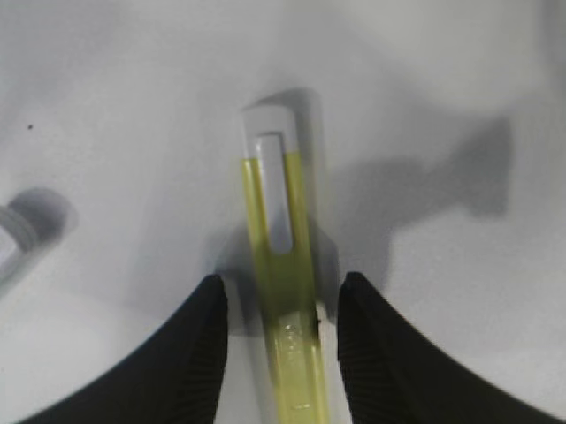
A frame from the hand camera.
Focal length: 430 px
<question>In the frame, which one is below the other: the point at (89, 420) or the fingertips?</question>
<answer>The point at (89, 420)</answer>
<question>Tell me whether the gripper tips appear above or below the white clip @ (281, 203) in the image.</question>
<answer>Below</answer>
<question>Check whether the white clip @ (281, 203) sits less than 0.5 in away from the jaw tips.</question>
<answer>No</answer>
